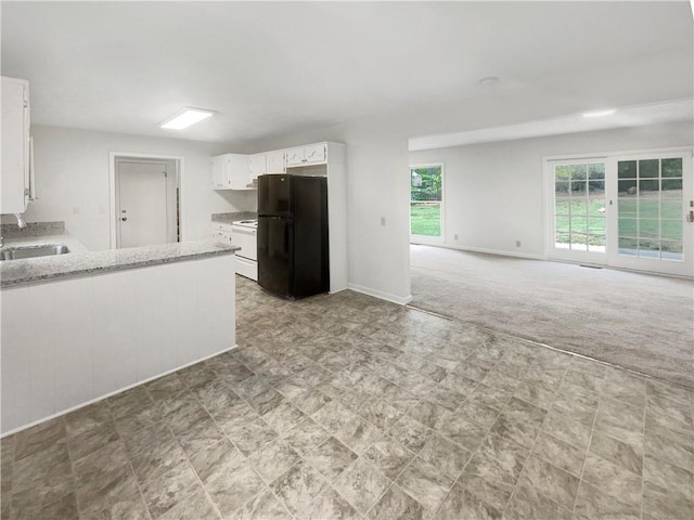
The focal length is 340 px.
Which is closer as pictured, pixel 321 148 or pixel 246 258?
pixel 321 148

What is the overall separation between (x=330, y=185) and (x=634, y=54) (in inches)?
124

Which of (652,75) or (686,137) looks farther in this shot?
(686,137)

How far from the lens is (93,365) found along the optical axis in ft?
7.35

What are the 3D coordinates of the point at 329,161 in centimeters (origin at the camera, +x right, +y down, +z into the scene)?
(-24, -131, 448)

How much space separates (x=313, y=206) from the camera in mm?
4465

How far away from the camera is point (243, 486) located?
5.17 feet

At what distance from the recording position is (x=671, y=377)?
97.7 inches

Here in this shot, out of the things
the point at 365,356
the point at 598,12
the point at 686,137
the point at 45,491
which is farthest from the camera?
the point at 686,137

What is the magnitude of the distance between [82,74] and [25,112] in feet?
3.24

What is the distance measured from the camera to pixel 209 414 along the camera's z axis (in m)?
2.12

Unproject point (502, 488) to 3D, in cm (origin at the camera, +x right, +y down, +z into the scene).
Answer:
(73, 107, 157)

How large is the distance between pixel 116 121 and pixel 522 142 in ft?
22.9

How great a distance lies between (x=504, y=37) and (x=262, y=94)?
7.24 ft

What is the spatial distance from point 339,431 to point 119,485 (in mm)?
1097

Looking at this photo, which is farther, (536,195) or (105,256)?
(536,195)

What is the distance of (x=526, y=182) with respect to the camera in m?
6.79

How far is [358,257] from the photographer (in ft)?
15.6

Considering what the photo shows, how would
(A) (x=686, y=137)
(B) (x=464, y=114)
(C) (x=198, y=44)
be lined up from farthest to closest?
(A) (x=686, y=137)
(B) (x=464, y=114)
(C) (x=198, y=44)

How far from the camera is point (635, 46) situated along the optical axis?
2.29 m

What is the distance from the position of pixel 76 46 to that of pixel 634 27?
3.57m

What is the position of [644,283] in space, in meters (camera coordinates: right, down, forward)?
(4.40, 0.34, 4.97)

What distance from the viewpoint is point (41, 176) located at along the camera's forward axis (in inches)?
181
